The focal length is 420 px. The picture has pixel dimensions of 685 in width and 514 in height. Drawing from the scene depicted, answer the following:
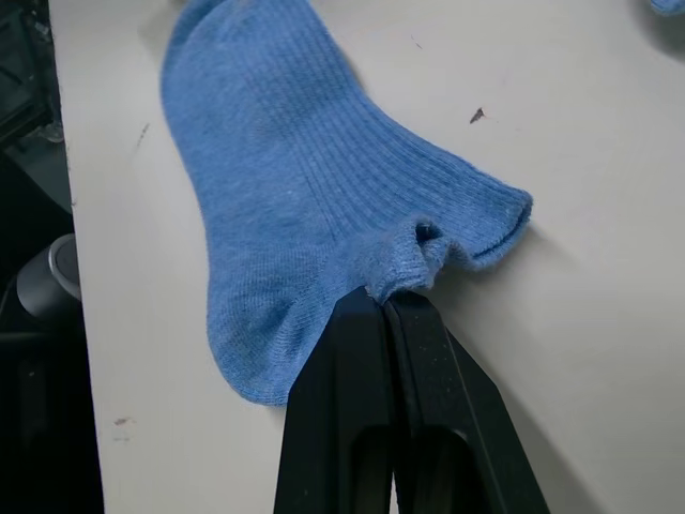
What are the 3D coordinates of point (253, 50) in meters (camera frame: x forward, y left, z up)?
(0.174, 0.037, 0.086)

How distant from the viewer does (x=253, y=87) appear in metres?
0.165

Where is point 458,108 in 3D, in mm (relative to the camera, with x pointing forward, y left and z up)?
(139, -39, 49)

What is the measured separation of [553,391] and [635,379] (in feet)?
0.059

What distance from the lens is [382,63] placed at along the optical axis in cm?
15.9

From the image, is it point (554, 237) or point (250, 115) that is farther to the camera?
point (250, 115)

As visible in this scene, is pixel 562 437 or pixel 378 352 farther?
pixel 562 437

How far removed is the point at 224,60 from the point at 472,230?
13.5cm

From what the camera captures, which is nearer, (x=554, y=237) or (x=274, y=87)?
(x=554, y=237)

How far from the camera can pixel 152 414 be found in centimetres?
13.3

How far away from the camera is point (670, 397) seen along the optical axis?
9.3 cm

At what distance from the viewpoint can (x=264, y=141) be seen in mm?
155

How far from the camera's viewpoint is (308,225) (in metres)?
0.132

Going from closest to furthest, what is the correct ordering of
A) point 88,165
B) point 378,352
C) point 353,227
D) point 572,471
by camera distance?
point 378,352 < point 572,471 < point 353,227 < point 88,165

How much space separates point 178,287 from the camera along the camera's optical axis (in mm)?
149

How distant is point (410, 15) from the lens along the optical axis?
166 mm

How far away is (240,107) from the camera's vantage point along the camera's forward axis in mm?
165

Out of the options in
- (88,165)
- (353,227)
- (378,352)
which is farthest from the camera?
(88,165)

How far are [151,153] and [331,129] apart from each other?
0.297 ft

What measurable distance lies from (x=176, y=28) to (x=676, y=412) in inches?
9.69

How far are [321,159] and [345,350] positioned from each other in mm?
90

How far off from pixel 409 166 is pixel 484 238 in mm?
34

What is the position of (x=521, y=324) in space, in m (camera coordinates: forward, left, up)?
(0.106, -0.046, -0.018)
